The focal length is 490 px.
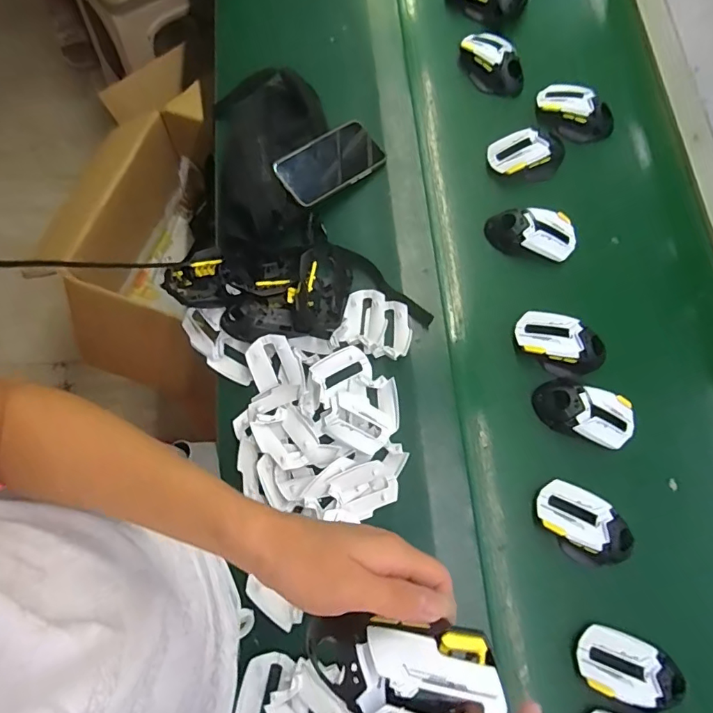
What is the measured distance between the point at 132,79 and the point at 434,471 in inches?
48.87

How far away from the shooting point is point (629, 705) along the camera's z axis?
20.30 inches

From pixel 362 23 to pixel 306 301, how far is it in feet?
1.614

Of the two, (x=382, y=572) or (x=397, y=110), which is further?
(x=397, y=110)

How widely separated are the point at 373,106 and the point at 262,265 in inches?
11.91

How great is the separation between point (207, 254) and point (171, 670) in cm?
45.9

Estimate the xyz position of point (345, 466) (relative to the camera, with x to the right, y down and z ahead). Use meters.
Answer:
(-0.013, 0.128, 0.575)

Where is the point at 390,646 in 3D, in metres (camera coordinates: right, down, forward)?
(0.019, 0.165, 0.281)

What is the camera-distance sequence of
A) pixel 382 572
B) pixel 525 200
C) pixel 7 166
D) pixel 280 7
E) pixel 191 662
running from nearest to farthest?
pixel 382 572
pixel 191 662
pixel 525 200
pixel 280 7
pixel 7 166

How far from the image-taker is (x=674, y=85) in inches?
29.57

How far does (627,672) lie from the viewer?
0.515 metres

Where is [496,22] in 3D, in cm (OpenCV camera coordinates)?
(22.3, -53.2, 78.8)

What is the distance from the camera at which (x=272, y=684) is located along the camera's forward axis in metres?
0.522

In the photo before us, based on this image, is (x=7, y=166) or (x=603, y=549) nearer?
(x=603, y=549)

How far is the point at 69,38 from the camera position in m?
1.475

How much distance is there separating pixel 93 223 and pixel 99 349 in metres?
0.214

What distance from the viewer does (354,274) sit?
0.658 meters

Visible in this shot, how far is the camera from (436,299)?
0.659m

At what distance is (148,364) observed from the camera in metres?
0.860

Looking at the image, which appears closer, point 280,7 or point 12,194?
point 280,7

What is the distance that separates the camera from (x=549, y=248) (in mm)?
666

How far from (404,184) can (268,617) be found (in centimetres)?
57.9

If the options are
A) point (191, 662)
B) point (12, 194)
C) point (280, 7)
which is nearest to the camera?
point (191, 662)
